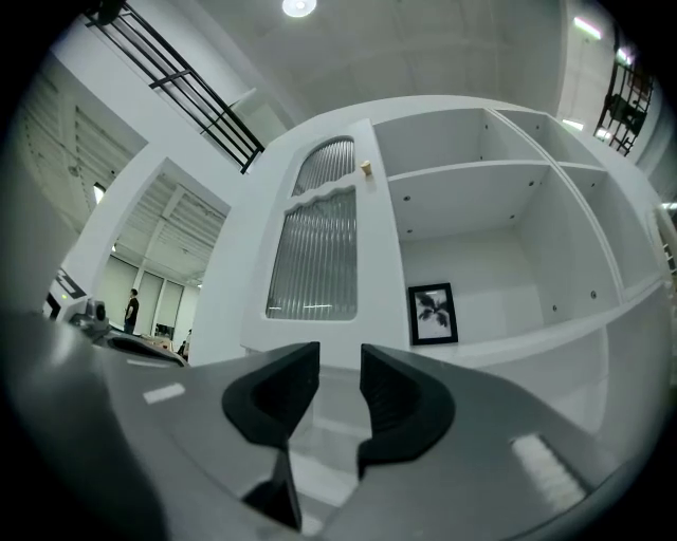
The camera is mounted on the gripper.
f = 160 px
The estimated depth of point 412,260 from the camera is 44.2 cm.
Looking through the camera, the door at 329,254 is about 26.1 cm away.
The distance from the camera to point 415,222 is 38.5 cm.
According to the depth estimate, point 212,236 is 209.4 cm from the camera.
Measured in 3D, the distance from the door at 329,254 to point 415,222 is 26.4 cm.
